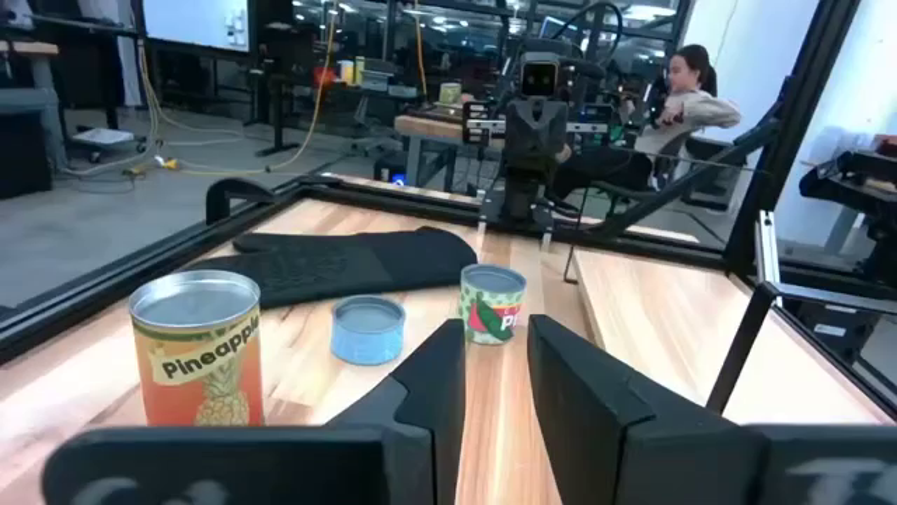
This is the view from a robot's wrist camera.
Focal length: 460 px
### Quick one: gripper-relative move to the pineapple can, all three components? Use cm. Roughly is fine. Use signs: + is right and down and forward.
(-15, 7, 11)

### What distance lies between the flat blue tin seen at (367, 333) and the tips of the gripper? Use cm. Roughly is fine.
28

